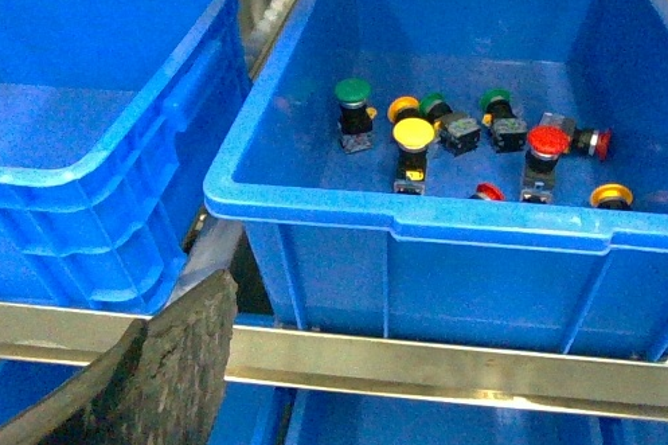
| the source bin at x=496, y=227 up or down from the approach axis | Down. |
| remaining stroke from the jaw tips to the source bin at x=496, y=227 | 6.6 inches. |
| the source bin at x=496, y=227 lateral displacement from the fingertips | Right 1.8 inches. |
